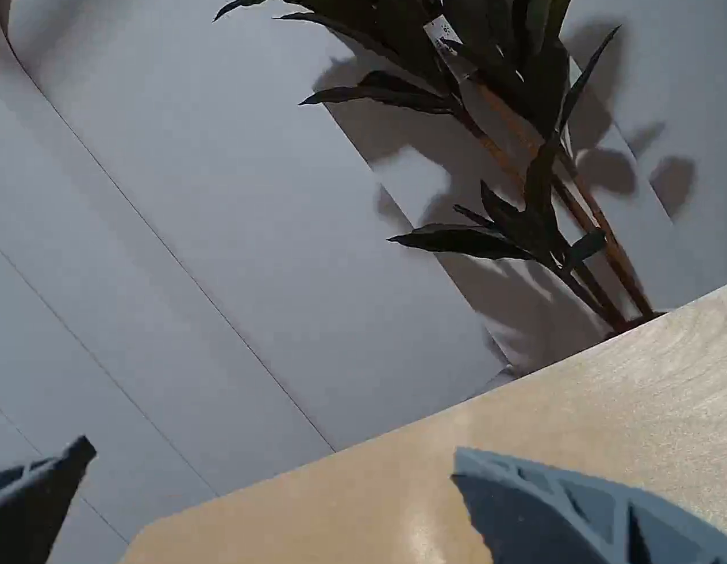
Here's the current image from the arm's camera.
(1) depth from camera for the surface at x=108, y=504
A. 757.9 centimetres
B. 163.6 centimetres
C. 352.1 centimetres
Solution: B
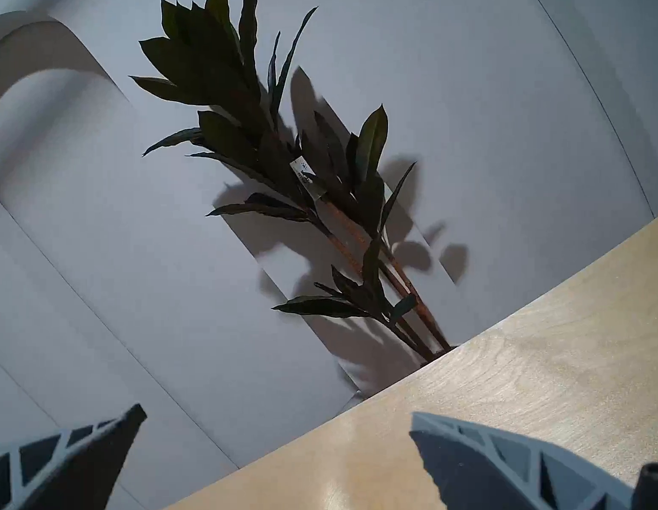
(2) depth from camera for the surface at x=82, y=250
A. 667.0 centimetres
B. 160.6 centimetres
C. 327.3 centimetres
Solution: B
